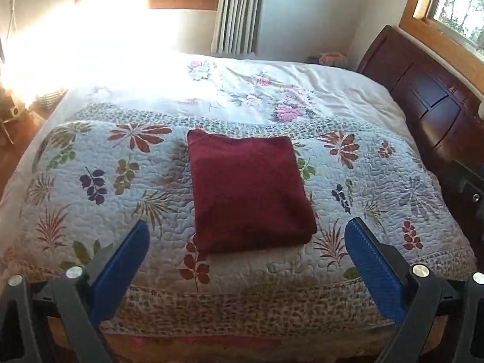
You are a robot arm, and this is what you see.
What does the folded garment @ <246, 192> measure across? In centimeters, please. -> Somewhere near 22 centimeters.
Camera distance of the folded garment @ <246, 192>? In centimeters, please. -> Roughly 47 centimeters.
